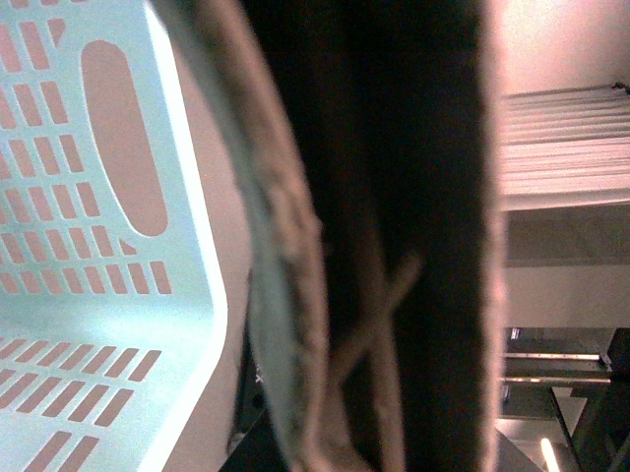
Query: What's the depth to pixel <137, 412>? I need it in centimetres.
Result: Around 21.3 cm.
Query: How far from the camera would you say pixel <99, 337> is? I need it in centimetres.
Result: Close to 24.5 cm.
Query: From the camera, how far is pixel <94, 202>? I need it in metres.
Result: 0.236 m from the camera.
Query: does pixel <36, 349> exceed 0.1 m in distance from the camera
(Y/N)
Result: Y
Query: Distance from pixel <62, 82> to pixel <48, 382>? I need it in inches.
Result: Approximately 6.6 in.
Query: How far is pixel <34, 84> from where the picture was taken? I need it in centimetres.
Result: Maybe 20.5 cm.
